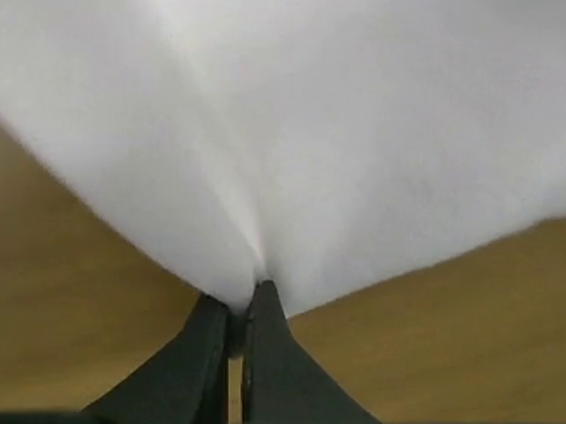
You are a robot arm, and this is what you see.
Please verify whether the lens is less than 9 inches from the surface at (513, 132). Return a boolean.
true
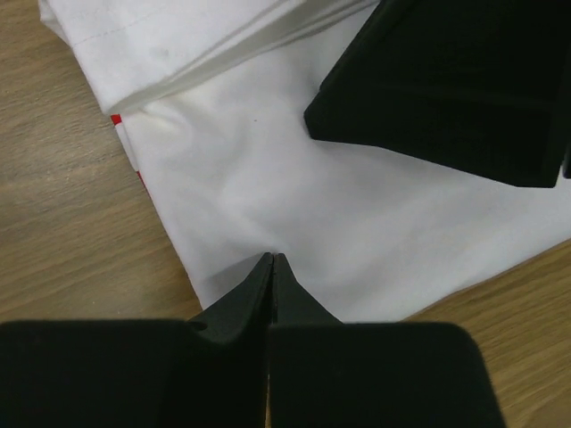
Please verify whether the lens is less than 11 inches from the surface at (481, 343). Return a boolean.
true
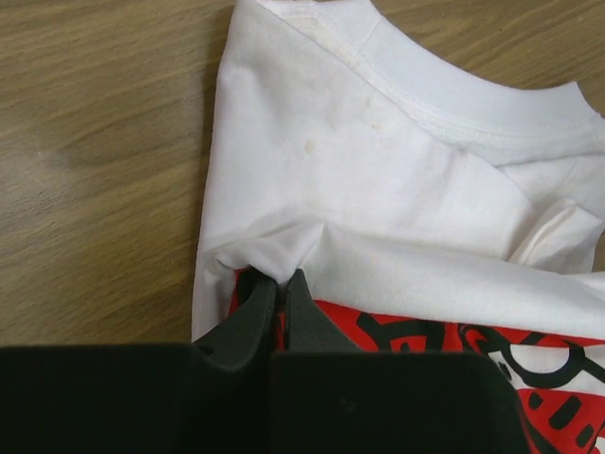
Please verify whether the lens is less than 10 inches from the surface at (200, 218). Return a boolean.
true
